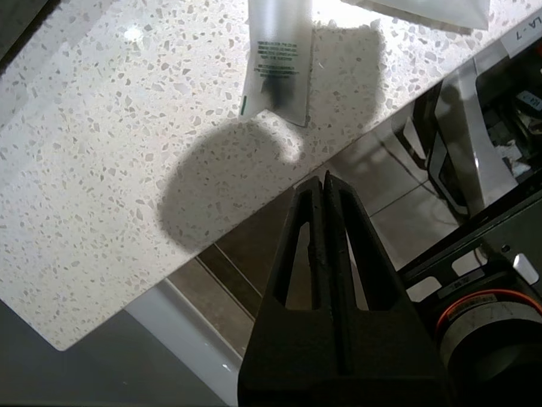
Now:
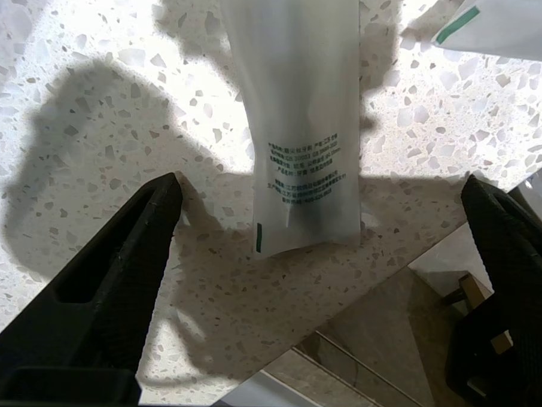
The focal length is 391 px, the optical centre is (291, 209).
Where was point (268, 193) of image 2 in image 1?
[253, 73]
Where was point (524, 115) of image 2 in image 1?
[406, 57]
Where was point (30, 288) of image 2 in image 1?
[90, 135]
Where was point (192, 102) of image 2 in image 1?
[221, 21]
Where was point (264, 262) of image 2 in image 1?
[244, 137]
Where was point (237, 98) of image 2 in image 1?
[246, 22]
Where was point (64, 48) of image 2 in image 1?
out of view
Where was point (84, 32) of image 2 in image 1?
out of view
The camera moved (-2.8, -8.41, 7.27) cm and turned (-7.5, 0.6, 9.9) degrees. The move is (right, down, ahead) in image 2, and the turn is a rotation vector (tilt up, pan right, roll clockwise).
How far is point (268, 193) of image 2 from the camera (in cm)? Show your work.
Match in image 1: (253, 73)
Lens distortion: small
Without the rotation = (253, 73) rotated by (7.5, -0.6, -9.9) degrees = (218, 22)
Shift in y = 22 - 193 = -171 px
Pixels from centre = 22 - 209 = -187 px
Depth = (focal length · move down - pixels from centre · move ahead) / shift = (391 · (-8.41) - (-187) · 7.27) / (-171) = (-3288.31 - (-1359.49)) / (-171) = -1928.82 / (-171) = 11.3 cm
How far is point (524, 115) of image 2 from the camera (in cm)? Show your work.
Match in image 1: (406, 57)
Lens distortion: small
Without the rotation = (406, 57) rotated by (7.5, -0.6, -9.9) degrees = (375, -24)
Shift in x = 375 - 524 = -149 px
Pixels from centre = 375 - 291 = 84 px
Depth = (focal length · move right - pixels from centre · move ahead) / shift = (391 · (-2.8) - 84 · 7.27) / (-149) = (-1094.8 - 610.68) / (-149) = -1705.48 / (-149) = 11.4 cm
